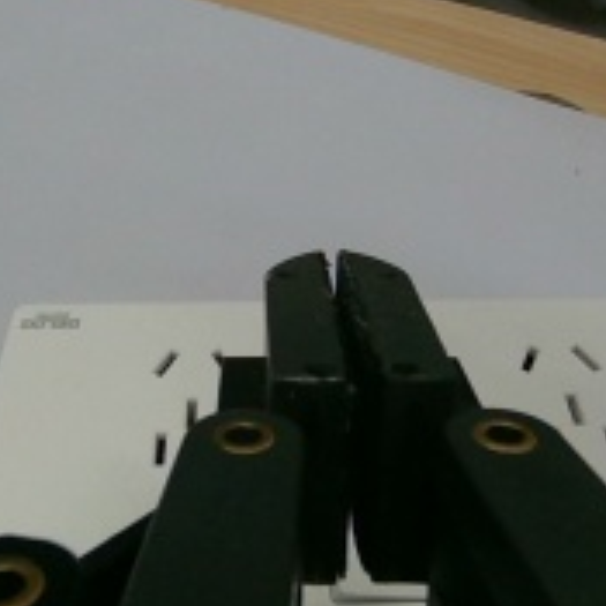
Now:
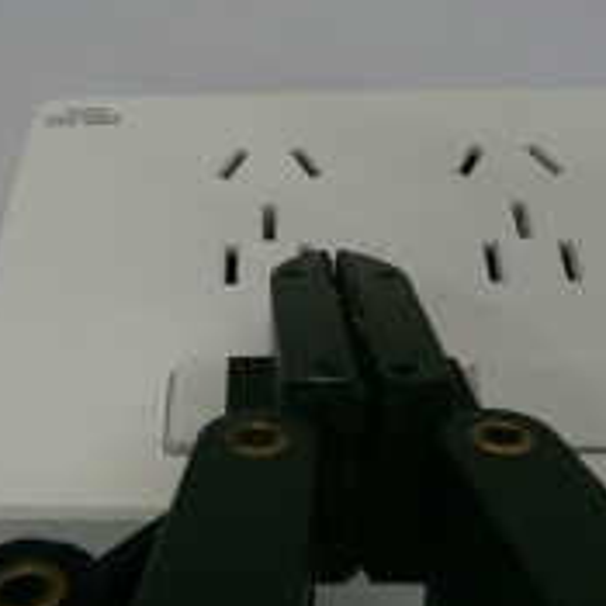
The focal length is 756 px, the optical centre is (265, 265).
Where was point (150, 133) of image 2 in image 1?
[102, 336]
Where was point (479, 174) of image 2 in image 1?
hidden
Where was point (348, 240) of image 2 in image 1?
hidden
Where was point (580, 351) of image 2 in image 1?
hidden
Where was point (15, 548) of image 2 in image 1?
on the gripper
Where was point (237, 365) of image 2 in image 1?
on the gripper
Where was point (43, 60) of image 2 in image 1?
[20, 253]
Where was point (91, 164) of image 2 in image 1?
[55, 362]
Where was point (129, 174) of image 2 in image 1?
[85, 372]
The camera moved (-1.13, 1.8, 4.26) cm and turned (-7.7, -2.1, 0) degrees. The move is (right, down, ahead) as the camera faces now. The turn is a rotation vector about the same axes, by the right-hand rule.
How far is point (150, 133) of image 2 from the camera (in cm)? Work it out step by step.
Same point in image 1: (102, 336)
Lens distortion: small
Without the rotation = (102, 336) rotated by (7.7, 2.1, 0) degrees = (131, 234)
Disparity in y = 234 − 133 = 101 px
Pixels from centre = 234 − 265 = -31 px
Depth = (focal length × move down − pixels from centre × move ahead) ÷ disparity = (756 × 1.8 − (-31) × 4.26) ÷ 101 = (1360.8 − (-132.06)) ÷ 101 = 1492.86 ÷ 101 = 14.8 cm
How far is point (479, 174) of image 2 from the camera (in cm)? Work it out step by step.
Same point in image 1: hidden, so can't triangulate
Depth ≈ 13.6 cm
